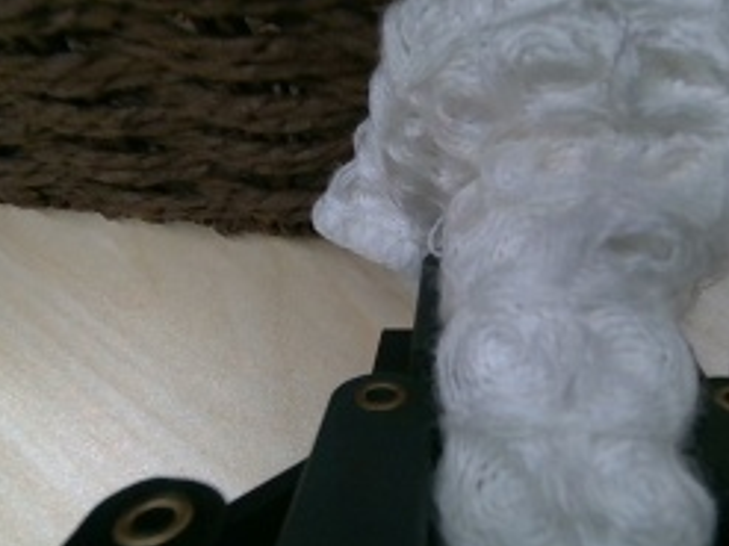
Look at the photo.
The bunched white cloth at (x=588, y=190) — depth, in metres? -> The bunched white cloth at (x=588, y=190) sits about 0.062 m away.
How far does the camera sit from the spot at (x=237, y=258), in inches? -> Close to 5.3 in.
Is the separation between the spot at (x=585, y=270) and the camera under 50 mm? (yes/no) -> no
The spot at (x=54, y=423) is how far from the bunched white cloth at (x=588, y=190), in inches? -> That's roughly 4.3 in.
